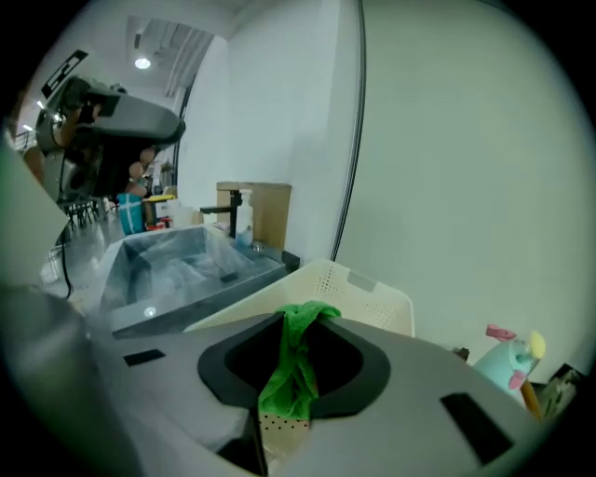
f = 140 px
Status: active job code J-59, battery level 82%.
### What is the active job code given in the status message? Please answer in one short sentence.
The active job code is J-59.

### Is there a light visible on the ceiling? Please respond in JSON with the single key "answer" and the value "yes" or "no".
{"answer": "yes"}

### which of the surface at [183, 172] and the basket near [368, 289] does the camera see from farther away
surface at [183, 172]

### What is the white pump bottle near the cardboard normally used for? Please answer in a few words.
Dispensing liquid, such as soap.

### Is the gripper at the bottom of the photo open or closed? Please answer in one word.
Closed

